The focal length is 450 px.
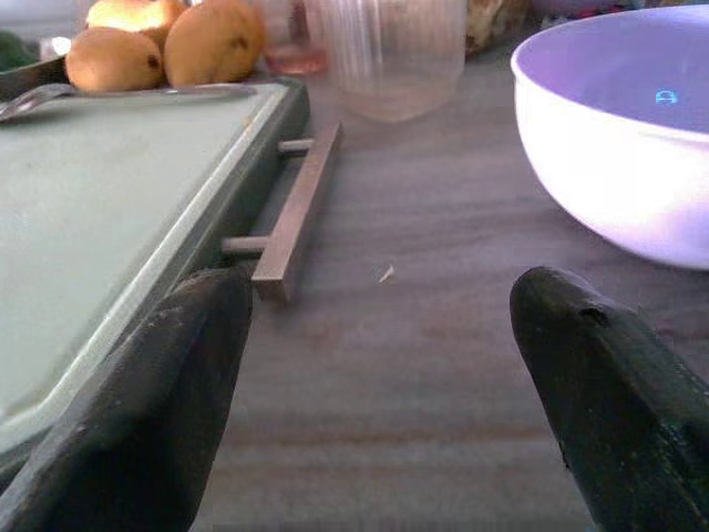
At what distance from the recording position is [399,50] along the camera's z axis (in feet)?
0.853

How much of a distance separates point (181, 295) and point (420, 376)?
0.256 feet

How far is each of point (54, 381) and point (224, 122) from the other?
0.181 meters

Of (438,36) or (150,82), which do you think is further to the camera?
(150,82)

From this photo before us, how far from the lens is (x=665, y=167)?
10.8 cm

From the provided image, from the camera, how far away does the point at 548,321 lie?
0.082m

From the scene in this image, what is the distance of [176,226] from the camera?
0.174 meters

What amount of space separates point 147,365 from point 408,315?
0.333ft

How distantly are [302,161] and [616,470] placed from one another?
0.204 metres

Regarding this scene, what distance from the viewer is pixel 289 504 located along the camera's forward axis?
0.109 metres

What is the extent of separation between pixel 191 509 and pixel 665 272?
0.528 feet

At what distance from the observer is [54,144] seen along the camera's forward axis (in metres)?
0.261

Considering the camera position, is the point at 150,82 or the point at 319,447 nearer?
the point at 319,447

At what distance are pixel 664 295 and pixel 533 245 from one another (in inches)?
1.82

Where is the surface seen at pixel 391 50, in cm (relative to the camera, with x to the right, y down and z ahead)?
(2.0, -12.4, 25.9)

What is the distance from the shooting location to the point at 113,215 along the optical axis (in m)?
0.189

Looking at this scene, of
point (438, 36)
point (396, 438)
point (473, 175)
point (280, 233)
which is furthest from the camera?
point (438, 36)

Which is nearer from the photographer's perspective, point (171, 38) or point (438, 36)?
point (438, 36)

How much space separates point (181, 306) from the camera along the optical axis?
76mm

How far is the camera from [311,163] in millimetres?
216

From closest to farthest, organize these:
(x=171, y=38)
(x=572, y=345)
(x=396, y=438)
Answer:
(x=572, y=345) → (x=396, y=438) → (x=171, y=38)

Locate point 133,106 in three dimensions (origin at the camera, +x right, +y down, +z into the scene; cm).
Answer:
(-15.2, -10.7, 30.1)

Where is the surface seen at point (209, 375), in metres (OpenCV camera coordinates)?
(-0.024, 0.018, 0.074)
